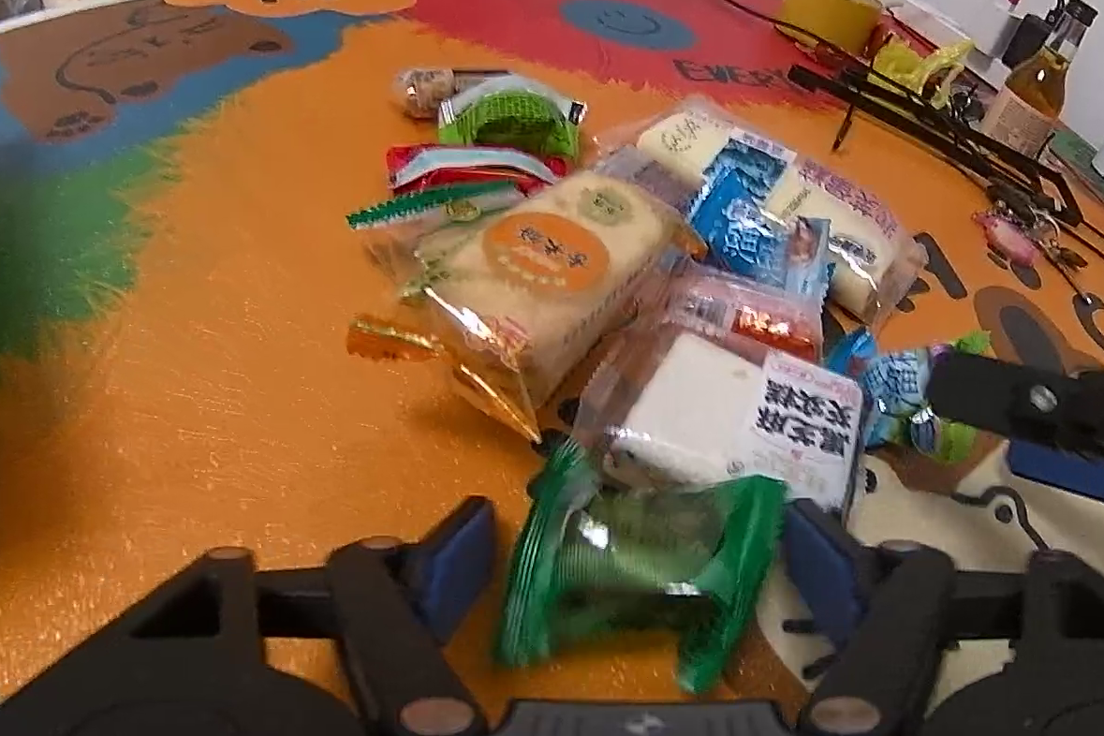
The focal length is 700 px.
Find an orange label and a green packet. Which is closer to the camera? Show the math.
Orange label: pixel (542, 250), depth ~ 17.5 cm
Green packet: pixel (599, 563), depth ~ 14.1 cm
Compare the depths: 14.1 < 17.5
Closer to the camera: green packet
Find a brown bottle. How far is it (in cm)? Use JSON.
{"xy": [1021, 119], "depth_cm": 45.7}
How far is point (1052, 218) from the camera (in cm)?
39.7
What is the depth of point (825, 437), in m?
0.18
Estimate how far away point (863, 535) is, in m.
0.20
